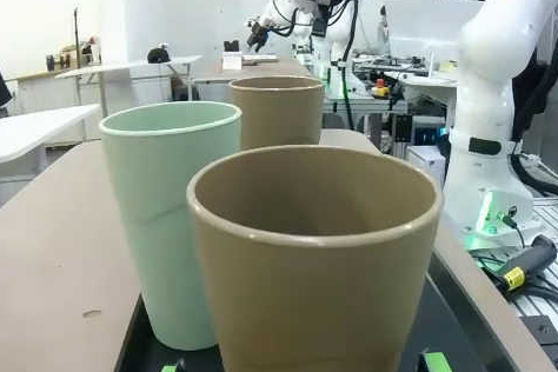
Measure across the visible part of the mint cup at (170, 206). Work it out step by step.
True size ≈ 17.0 cm
Edge pixels: (170, 103), (170, 346)
Size in the image = 346 − 103 = 243 px
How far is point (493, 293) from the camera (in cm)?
34.5
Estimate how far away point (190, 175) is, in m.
0.22
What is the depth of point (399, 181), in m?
0.16
